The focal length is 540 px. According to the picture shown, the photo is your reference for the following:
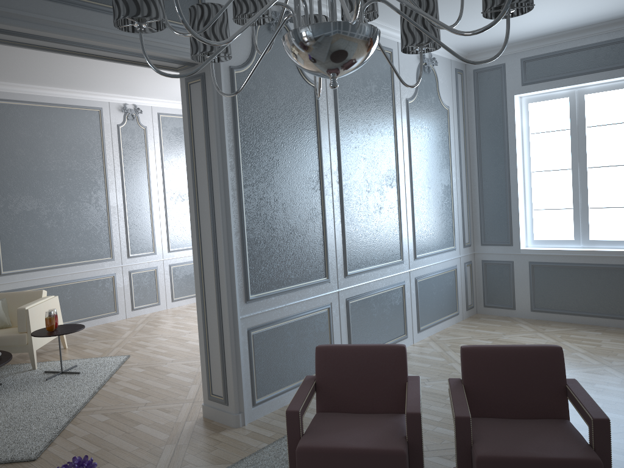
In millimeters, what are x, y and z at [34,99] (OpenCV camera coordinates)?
(-3028, -1363, 5895)

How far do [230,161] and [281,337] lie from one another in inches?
47.5

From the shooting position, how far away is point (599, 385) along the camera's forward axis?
3.59 metres

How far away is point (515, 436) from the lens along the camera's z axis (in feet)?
7.20

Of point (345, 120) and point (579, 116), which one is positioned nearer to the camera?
point (345, 120)

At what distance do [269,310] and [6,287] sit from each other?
12.0ft

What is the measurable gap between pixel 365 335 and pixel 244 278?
1.38m

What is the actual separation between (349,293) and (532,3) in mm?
3041

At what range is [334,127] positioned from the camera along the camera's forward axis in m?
4.00

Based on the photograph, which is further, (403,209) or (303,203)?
(403,209)

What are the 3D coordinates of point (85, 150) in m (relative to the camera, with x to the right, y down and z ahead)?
(-2.65, -0.87, 6.32)

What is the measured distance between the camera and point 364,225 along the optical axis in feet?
14.0

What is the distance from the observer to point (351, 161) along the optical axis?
4.16 m

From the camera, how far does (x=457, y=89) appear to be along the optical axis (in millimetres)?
5527

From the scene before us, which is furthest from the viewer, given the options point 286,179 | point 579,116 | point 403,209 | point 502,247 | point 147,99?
point 147,99

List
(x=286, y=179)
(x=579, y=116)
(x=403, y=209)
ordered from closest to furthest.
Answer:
1. (x=286, y=179)
2. (x=403, y=209)
3. (x=579, y=116)

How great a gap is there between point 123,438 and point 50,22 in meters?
2.32

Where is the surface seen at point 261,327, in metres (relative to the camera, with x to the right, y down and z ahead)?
(-0.32, 0.65, 3.41)

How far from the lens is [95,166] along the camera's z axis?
6410 mm

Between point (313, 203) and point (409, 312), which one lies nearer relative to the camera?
point (313, 203)

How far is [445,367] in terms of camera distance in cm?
414

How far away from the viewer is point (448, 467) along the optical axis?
105 inches

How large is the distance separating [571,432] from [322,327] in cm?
194
